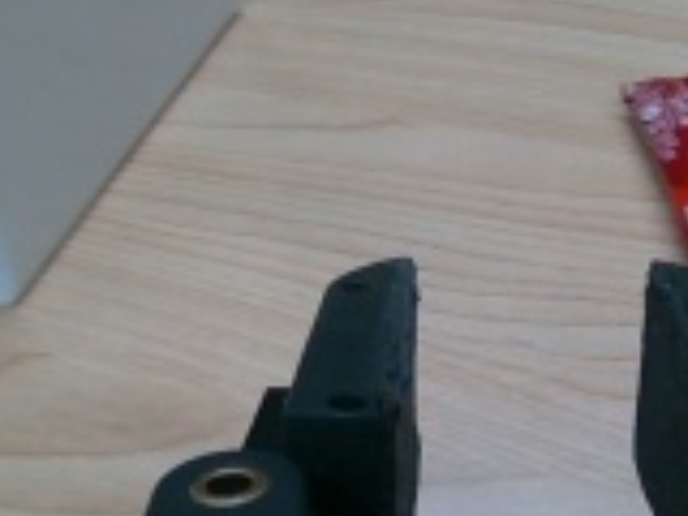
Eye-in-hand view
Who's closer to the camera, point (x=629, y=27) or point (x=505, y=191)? point (x=505, y=191)
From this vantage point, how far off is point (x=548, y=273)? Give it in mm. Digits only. 208
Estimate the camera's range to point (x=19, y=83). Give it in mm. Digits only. 206
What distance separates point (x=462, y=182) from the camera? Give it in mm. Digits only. 232
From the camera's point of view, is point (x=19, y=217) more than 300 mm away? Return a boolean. false
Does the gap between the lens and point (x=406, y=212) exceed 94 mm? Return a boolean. true
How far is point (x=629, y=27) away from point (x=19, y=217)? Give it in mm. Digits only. 176
